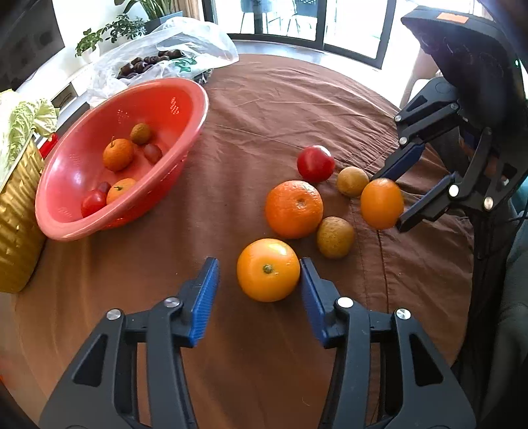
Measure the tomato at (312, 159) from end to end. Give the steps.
Physical span ≈ 3.1 cm
Edge pixels: (305, 147), (325, 180)
Apparent span = sqrt((325 - 305)^2 + (180 - 147)^2) = 39 px
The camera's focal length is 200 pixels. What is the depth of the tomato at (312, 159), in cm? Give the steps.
Depth = focal length * physical span / apparent span = 200 * 3.1 / 39 = 15.9 cm
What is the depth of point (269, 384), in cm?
9.4
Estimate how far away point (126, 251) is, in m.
0.140
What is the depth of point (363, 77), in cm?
127.5
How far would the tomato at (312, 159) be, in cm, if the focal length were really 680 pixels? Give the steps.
Depth = focal length * physical span / apparent span = 680 * 3.1 / 39 = 54.1 cm
